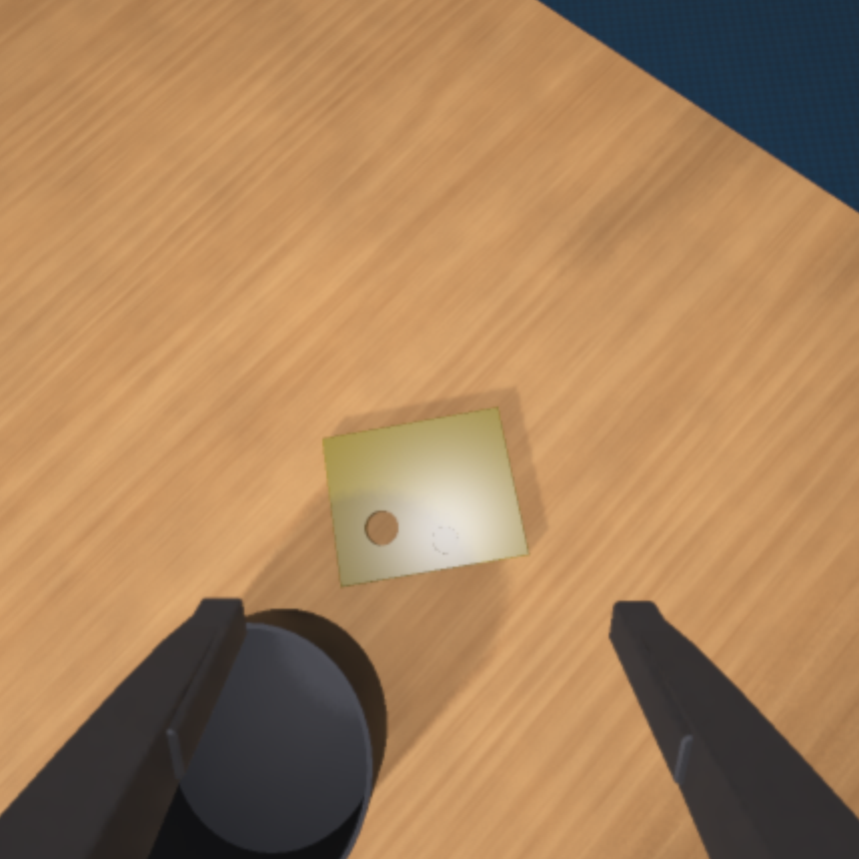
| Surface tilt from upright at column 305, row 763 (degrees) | 90 |
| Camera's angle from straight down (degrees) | 12 |
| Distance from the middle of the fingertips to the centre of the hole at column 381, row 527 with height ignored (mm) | 33 |
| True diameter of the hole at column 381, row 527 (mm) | 14 |
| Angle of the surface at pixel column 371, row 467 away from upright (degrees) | 90 |
